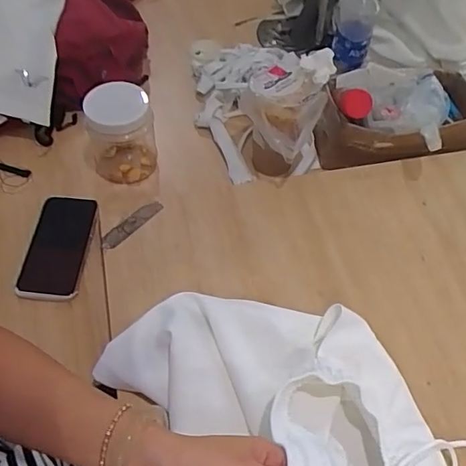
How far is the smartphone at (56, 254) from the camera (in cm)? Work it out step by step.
Edge pixels: (71, 197), (43, 300)
Physical size across the view ≈ 14.4 cm
Size in the image = sqrt((71 - 43)^2 + (300 - 197)^2) = 107 px
Focal length ≈ 490 px
Distance from the camera = focal length * physical size / size in the image = 490 * 14.4 / 107 = 65.9 cm
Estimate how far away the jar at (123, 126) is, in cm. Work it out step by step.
Edge pixels: (111, 81), (129, 184)
Physical size across the view ≈ 15.3 cm
Size in the image = sqrt((129 - 111)^2 + (184 - 81)^2) = 105 px
Distance from the camera = focal length * physical size / size in the image = 490 * 15.3 / 105 = 71.4 cm
